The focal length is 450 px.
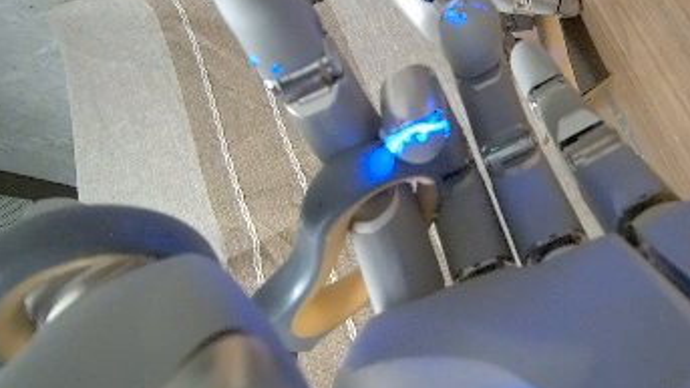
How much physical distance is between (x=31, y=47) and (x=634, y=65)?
1357mm

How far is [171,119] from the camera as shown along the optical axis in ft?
2.91

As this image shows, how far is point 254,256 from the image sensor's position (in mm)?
758

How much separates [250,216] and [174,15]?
0.44 m

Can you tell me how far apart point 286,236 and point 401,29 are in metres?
0.37

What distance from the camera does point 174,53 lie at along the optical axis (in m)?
0.92

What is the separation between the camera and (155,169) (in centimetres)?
87.5

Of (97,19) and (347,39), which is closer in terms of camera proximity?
(347,39)

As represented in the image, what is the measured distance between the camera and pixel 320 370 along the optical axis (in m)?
0.68

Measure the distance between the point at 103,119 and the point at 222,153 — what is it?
0.921 ft

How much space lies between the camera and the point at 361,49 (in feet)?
2.50

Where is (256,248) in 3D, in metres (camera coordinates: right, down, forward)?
(-0.133, 0.076, 0.761)

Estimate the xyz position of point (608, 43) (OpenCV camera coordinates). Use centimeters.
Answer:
(20.3, -10.7, 30.8)

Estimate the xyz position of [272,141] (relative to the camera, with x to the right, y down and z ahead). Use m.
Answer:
(-0.116, -0.085, 0.794)

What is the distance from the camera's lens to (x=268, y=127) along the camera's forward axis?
803mm

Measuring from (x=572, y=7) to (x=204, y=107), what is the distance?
69.3 centimetres

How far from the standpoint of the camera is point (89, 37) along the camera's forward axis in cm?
101.4

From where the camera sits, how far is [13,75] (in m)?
1.29

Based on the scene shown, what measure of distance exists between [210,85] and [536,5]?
2.259 feet
